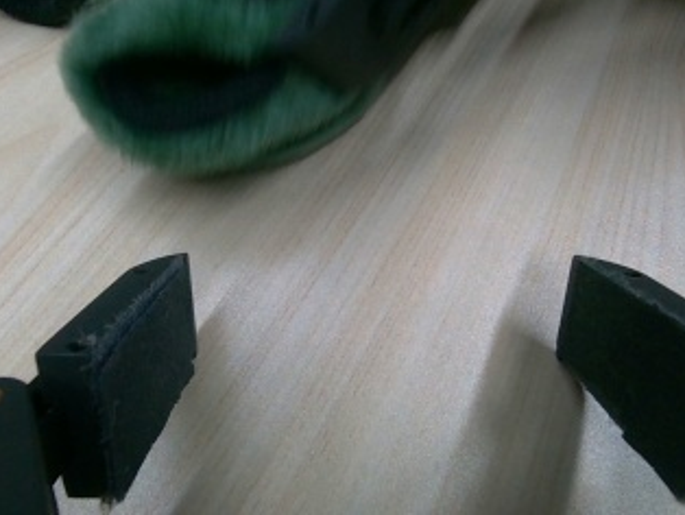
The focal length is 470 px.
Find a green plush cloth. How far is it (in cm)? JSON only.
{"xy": [186, 42], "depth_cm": 9.0}
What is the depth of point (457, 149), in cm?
12.8
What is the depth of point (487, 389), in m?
0.098
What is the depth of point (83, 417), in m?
0.056
